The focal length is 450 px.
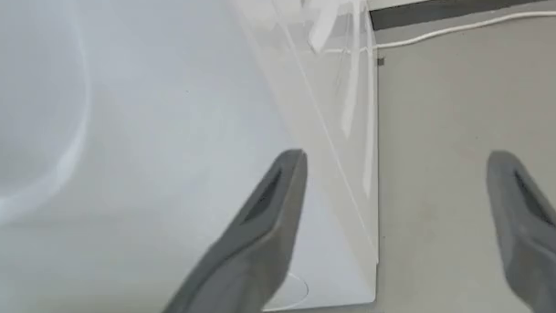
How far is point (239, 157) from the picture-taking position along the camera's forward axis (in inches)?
11.94

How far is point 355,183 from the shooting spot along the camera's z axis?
441 millimetres

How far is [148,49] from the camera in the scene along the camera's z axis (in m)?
0.247

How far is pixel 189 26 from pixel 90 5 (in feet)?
0.148

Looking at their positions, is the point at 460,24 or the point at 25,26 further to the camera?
the point at 460,24

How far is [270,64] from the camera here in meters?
0.255

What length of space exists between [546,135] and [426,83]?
0.208m

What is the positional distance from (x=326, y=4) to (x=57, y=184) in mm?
261

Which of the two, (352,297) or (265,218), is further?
(352,297)

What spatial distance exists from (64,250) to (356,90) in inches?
12.63

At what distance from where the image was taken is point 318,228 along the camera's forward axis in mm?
357

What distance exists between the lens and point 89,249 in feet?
1.393

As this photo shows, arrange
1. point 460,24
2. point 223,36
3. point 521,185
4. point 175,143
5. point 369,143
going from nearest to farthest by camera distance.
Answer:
point 521,185 < point 223,36 < point 175,143 < point 369,143 < point 460,24

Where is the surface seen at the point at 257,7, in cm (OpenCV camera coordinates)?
(-1.1, -8.0, 24.5)

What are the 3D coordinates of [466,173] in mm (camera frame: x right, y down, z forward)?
(240, 24, 548)

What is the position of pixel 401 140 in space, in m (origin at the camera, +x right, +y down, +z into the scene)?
(0.174, -0.022, 0.625)

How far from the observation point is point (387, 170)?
1.972 feet

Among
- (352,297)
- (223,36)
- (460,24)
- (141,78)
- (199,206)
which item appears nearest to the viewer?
(223,36)

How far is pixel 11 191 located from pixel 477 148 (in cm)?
49.8

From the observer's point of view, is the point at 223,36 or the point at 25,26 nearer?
the point at 223,36

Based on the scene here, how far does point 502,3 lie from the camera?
2.333ft

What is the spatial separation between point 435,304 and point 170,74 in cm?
36.7

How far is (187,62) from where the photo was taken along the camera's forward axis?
24.9cm
